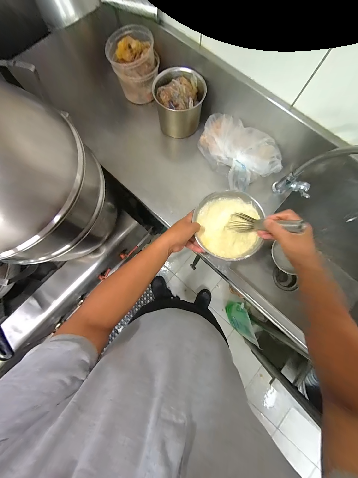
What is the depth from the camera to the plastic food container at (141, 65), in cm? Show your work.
Edge pixels: (122, 26), (148, 103)
Real size across the line of sight ≈ 26.4 cm
Size in pixels = √((148 - 122)² + (103 - 26)²) = 81 px
Focal length ≈ 160 px
Depth = focal length · real size / size in pixels = 160 · 26.4 / 81 = 52.1 cm
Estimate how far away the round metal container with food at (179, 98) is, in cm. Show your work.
Edge pixels: (178, 67), (178, 139)
Real size across the line of sight ≈ 23.1 cm
Size in pixels = 139 - 67 = 72 px
Depth = focal length · real size / size in pixels = 160 · 23.1 / 72 = 51.3 cm
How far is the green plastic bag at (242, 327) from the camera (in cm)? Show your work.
Edge pixels: (242, 302), (258, 347)
Real size across the line of sight ≈ 33.1 cm
Size in pixels = √((258 - 242)² + (347 - 302)²) = 48 px
Depth = focal length · real size / size in pixels = 160 · 33.1 / 48 = 110.3 cm
